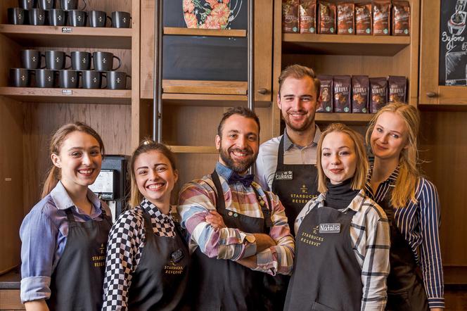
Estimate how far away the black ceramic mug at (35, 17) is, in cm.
244.9
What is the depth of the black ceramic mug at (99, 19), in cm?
246.5
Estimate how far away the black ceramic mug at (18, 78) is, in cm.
246.9
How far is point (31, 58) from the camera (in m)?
2.496
